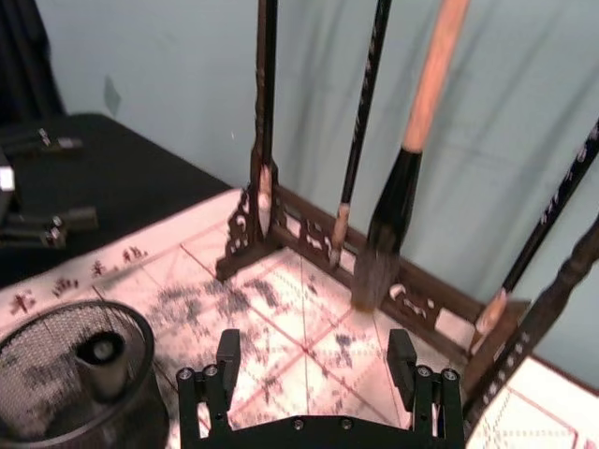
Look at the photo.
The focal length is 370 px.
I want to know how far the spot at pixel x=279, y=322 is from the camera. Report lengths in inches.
Somewhere near 14.4 in.
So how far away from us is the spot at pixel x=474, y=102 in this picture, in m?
Its depth is about 0.293 m.
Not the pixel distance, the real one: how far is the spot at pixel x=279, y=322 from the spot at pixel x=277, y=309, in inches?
I get 0.7 in.
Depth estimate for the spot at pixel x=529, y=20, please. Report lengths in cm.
It's roughly 25.8 cm from the lens.
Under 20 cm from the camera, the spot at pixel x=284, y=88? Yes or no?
No
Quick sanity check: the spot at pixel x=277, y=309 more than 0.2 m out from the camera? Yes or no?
Yes
